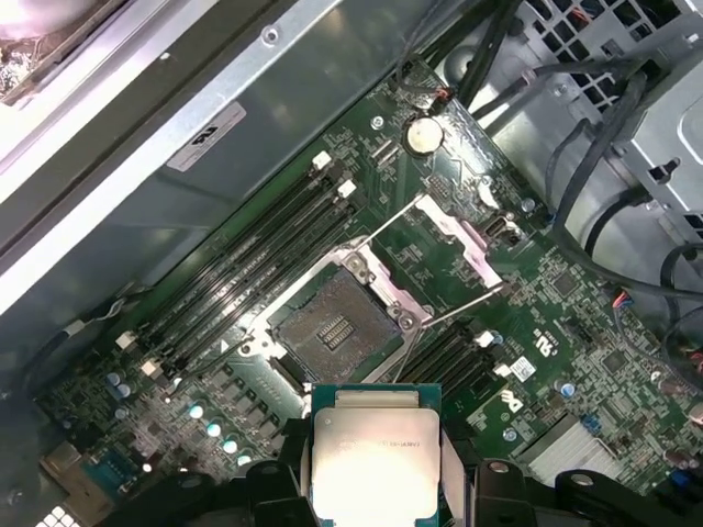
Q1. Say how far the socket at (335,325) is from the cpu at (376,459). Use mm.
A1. 121 millimeters

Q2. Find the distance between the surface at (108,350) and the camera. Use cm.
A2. 25.9 centimeters

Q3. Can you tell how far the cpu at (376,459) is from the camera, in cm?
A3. 14.1 centimeters

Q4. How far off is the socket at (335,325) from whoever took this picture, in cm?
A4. 25.8 centimeters

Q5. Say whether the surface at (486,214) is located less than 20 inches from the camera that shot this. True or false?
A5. true

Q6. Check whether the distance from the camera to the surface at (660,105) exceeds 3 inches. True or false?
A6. true

